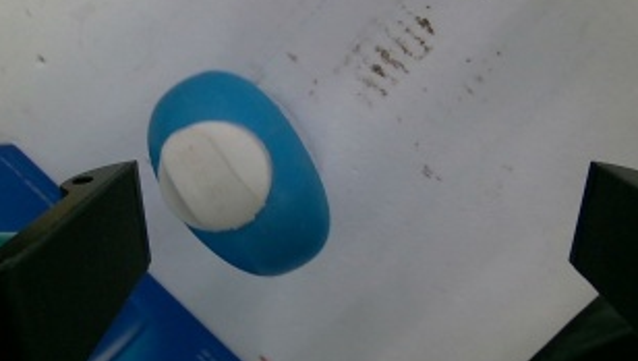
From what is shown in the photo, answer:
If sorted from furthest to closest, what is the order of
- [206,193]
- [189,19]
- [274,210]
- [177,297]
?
[177,297] → [189,19] → [274,210] → [206,193]

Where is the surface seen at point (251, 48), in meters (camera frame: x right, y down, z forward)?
(-0.047, -0.092, 0.311)

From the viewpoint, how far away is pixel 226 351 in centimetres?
33.6

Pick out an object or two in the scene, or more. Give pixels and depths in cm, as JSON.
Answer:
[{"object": "blue bottle", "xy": [239, 187], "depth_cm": 12.7}]

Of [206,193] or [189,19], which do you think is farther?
[189,19]

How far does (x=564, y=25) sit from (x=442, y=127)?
4.38 inches

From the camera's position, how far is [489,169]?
0.327 meters

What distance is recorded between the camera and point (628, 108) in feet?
1.060

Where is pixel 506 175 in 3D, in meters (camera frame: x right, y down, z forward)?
(0.137, -0.004, 0.328)

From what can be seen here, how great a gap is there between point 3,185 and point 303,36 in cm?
21.1

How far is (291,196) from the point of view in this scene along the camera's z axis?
0.155 m

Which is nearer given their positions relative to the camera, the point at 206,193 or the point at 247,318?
the point at 206,193

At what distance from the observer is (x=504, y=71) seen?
31.7cm

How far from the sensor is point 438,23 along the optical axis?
0.311 m

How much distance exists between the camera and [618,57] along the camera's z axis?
0.317 meters

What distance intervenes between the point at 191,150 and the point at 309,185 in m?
0.052

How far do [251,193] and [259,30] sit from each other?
0.691 ft

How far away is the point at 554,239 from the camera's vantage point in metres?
0.336
